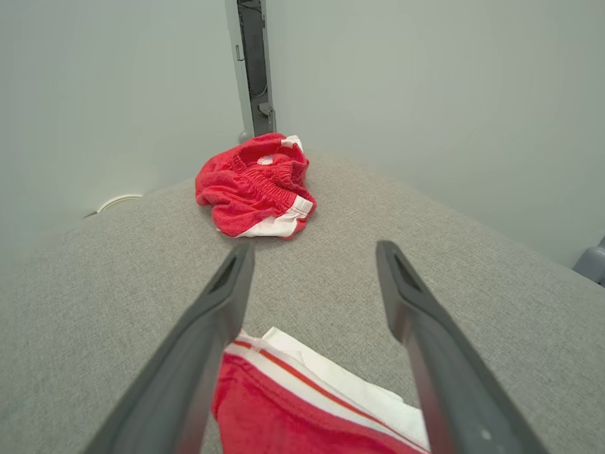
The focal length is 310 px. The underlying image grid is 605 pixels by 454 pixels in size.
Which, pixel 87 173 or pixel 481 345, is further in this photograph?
pixel 87 173

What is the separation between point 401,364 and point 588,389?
0.407ft

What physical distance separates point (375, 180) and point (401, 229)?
128mm

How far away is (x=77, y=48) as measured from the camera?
590mm

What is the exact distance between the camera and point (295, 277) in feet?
0.939

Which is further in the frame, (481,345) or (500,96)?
(500,96)

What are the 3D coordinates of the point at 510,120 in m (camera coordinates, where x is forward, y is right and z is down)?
(0.533, 0.362, -0.186)

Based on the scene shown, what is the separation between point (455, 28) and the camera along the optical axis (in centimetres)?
54.4

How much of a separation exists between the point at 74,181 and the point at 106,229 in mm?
458

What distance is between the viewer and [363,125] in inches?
31.34

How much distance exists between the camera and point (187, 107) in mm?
766

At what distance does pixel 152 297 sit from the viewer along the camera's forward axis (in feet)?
0.920

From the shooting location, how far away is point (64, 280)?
1.016ft

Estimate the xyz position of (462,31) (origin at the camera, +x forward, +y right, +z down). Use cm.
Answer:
(53.8, 28.2, -34.5)

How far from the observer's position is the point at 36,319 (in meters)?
0.280

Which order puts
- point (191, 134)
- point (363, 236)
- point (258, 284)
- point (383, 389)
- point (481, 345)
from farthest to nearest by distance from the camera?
1. point (191, 134)
2. point (363, 236)
3. point (258, 284)
4. point (481, 345)
5. point (383, 389)

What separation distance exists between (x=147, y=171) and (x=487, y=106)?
2.523 ft

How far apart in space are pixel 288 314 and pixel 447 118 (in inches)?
21.80

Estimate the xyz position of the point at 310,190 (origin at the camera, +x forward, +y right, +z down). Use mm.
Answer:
(410, 11, -48)

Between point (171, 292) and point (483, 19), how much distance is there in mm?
625

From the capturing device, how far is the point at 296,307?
26.1 centimetres

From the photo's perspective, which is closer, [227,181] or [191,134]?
[227,181]

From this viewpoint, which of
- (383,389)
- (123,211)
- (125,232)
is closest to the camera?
(383,389)
